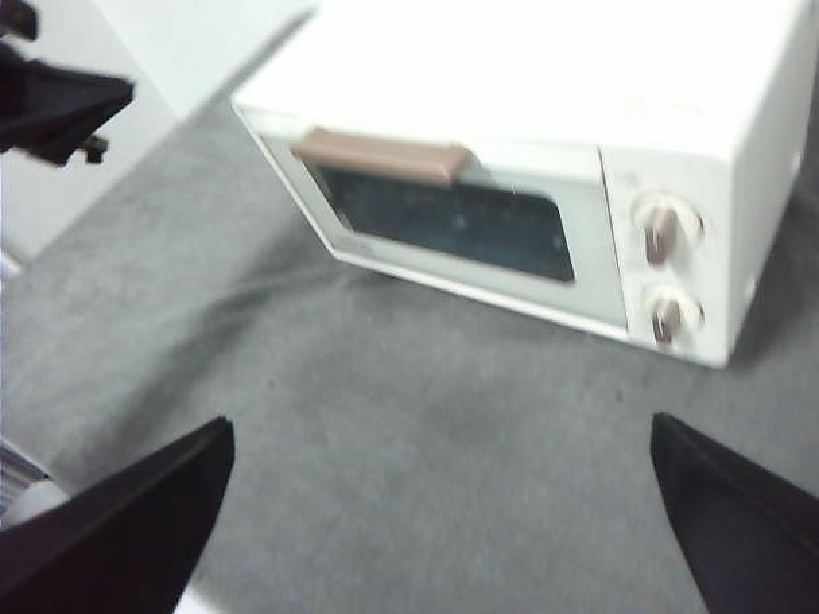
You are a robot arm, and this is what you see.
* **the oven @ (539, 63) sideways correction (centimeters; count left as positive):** -5.8
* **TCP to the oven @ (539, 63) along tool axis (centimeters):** 28.5
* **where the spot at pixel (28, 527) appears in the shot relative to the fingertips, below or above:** below
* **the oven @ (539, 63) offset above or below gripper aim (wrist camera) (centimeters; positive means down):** -6.6
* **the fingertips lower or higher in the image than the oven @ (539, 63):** lower
